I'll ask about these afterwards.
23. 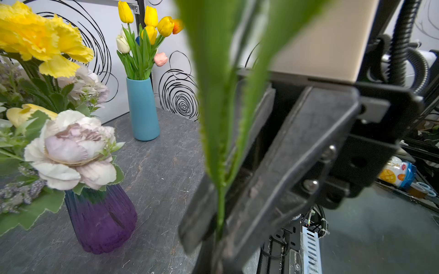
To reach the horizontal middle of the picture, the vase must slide right.
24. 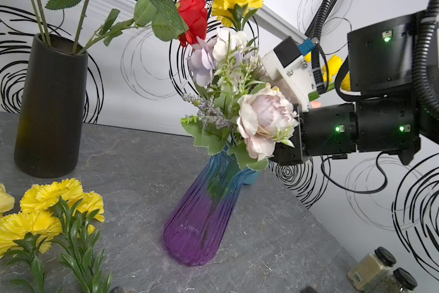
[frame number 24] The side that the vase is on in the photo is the left.
